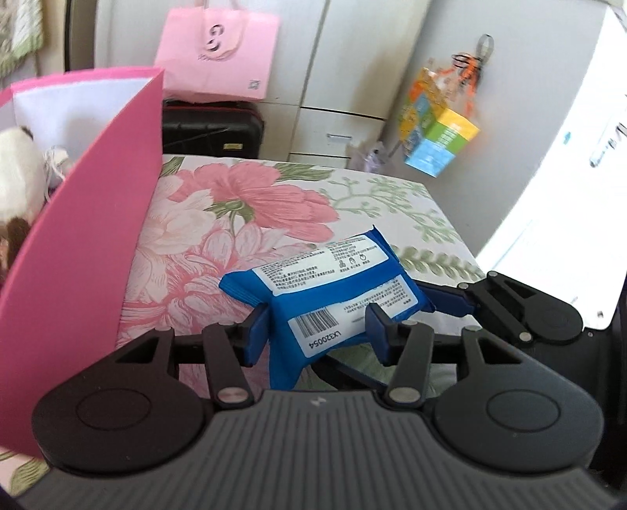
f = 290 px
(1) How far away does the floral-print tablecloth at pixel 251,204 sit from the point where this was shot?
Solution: 26.4 cm
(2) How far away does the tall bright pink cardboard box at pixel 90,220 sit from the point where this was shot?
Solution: 10.6 cm
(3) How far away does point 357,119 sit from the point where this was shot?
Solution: 99.4 cm
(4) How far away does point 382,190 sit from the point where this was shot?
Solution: 34.9 cm
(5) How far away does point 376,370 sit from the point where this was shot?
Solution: 17.9 cm
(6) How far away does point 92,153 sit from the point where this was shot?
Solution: 9.9 cm
